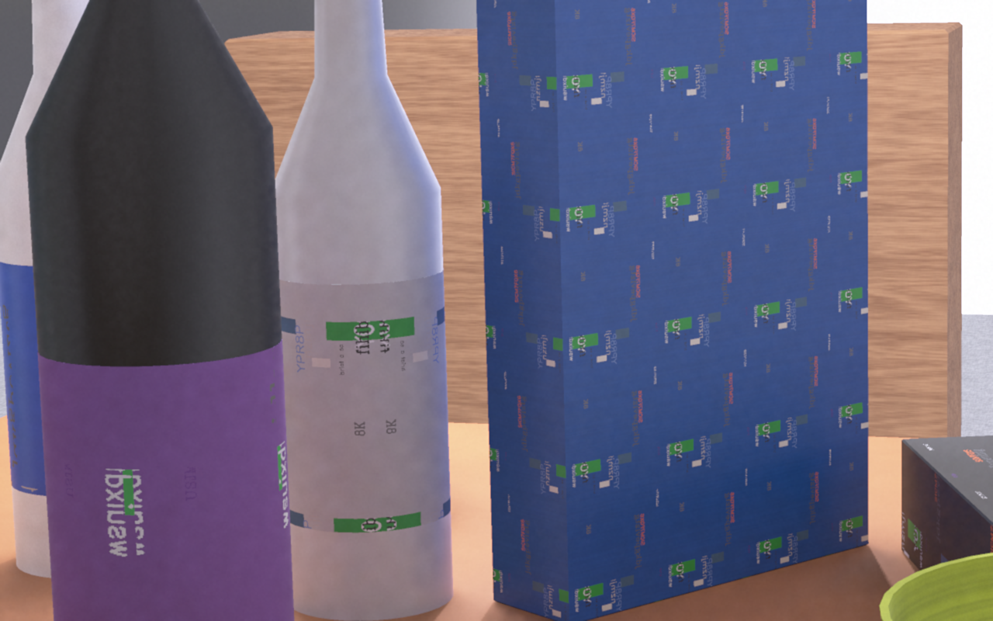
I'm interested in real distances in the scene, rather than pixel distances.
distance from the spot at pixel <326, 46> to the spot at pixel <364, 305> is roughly 0.114 m
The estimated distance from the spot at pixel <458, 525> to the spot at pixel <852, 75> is 0.304 m.
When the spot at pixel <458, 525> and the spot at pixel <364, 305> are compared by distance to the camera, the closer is the spot at pixel <364, 305>.
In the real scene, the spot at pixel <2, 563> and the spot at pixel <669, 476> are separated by 0.337 m, point to point.
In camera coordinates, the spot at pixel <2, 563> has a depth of 1.172 m.
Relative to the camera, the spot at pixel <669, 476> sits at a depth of 1.071 m.
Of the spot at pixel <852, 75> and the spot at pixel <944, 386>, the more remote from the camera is the spot at pixel <944, 386>.
